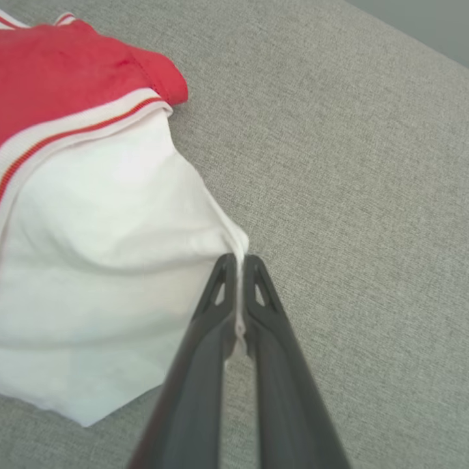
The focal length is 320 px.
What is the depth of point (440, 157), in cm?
21.6
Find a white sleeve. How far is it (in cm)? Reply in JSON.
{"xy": [90, 260], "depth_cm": 11.9}
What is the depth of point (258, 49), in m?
0.211
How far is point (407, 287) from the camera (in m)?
0.183
